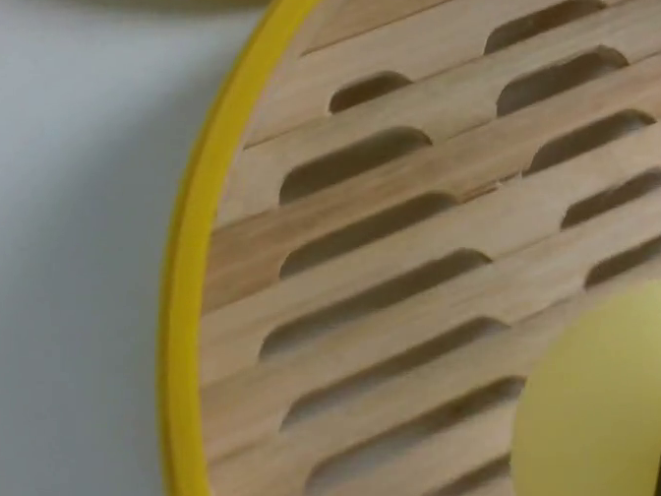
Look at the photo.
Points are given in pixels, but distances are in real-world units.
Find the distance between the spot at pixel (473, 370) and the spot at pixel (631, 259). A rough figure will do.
Around 5cm.
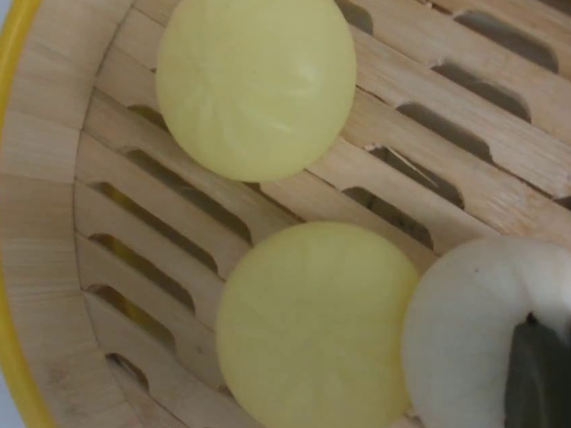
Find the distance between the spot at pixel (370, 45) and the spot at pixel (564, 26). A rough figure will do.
Around 5cm.
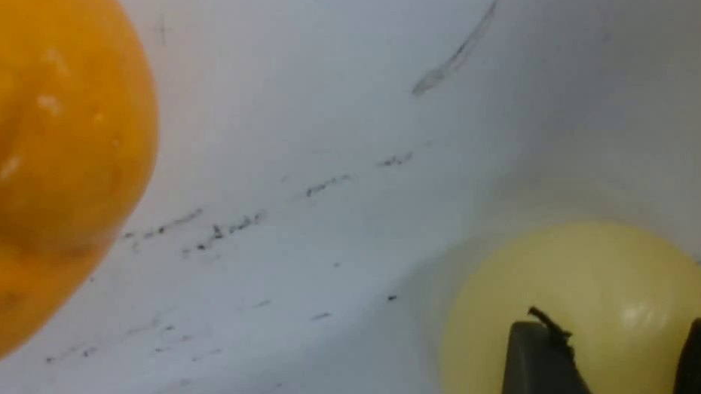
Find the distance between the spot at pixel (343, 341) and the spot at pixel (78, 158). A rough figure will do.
Around 7cm.
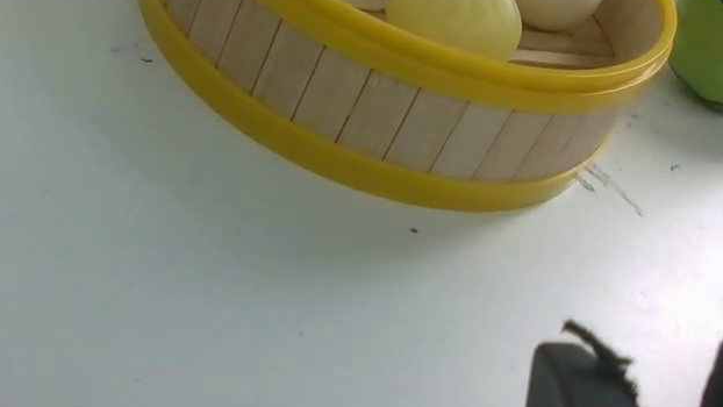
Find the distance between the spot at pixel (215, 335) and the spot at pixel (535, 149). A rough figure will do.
Around 15cm.
